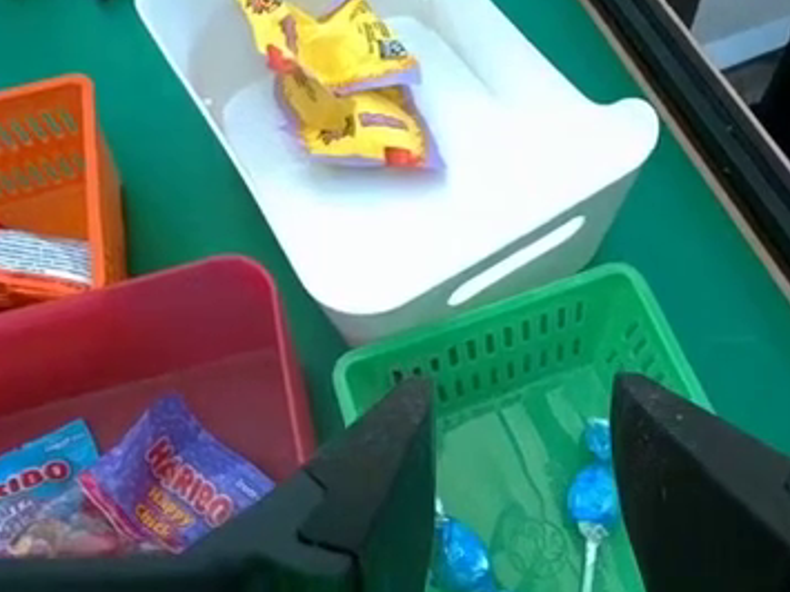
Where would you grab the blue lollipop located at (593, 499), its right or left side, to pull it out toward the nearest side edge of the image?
right
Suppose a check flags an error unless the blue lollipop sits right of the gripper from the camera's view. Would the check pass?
yes
